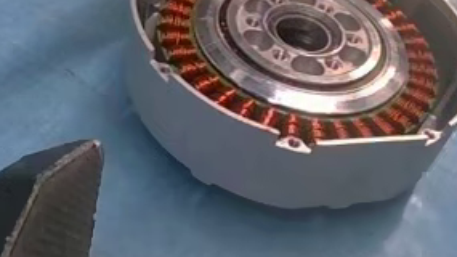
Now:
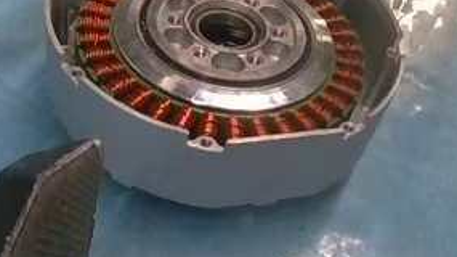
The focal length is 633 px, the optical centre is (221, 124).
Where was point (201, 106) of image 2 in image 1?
[283, 108]
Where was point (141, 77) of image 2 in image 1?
[224, 77]
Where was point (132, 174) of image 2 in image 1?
[213, 171]
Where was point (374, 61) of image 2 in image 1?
[445, 71]
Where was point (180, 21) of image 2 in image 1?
[258, 23]
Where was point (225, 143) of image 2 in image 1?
[312, 145]
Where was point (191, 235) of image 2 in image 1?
[265, 234]
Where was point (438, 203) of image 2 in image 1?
out of view
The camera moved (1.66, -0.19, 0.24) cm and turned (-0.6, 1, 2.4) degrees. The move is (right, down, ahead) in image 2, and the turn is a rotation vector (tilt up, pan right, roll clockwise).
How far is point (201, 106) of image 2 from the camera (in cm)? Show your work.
In image 1: (283, 108)
Lens distortion: small
Without the rotation = (283, 108) rotated by (0.6, -1, -2.4) degrees = (271, 99)
Disparity in x = 271 − 201 = 70 px
Pixels from centre = 271 − 221 = 50 px
Depth = (focal length × move right − pixels from centre × move ahead) / disparity = (633 × 1.66 − 50 × 0.24) / 70 = (1050.78 − 12) / 70 = 1038.78 / 70 = 14.8 cm
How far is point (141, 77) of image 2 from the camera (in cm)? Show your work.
In image 1: (224, 77)
Lens distortion: small
Without the rotation = (224, 77) rotated by (0.6, -1, -2.4) degrees = (211, 70)
Disparity in x = 211 − 141 = 70 px
Pixels from centre = 211 − 221 = -10 px
Depth = (focal length × move right − pixels from centre × move ahead) / disparity = (633 × 1.66 − (-10) × 0.24) / 70 = (1050.78 − (-2.4)) / 70 = 1053.18 / 70 = 15.0 cm
